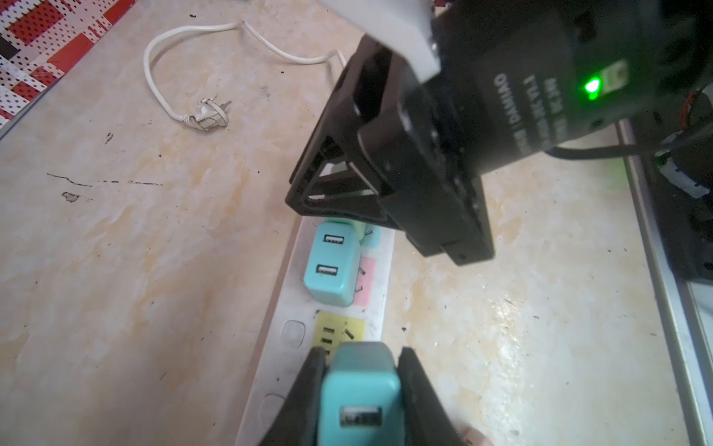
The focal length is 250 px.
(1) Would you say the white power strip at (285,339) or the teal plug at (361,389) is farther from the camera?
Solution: white power strip
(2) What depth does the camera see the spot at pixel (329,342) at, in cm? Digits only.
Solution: 16.9
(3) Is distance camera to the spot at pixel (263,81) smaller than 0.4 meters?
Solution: Yes
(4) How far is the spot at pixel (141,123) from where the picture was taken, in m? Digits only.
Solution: 0.307
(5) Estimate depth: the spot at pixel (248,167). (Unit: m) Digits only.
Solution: 0.270
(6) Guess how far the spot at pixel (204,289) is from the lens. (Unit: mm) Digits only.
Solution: 219
